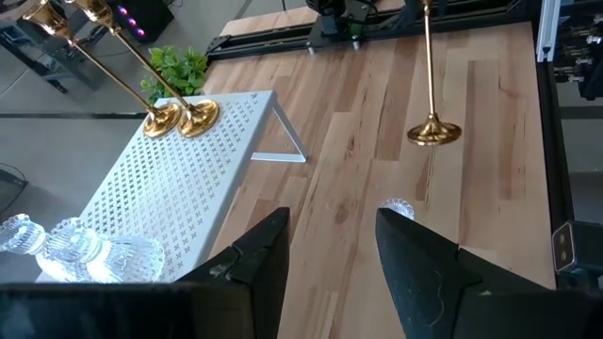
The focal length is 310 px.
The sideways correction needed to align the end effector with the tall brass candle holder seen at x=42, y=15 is 28.9 cm to the left.
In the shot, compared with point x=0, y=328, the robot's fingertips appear higher.
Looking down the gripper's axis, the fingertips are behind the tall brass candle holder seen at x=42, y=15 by 26.2 cm.
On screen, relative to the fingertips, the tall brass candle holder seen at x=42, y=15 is higher.
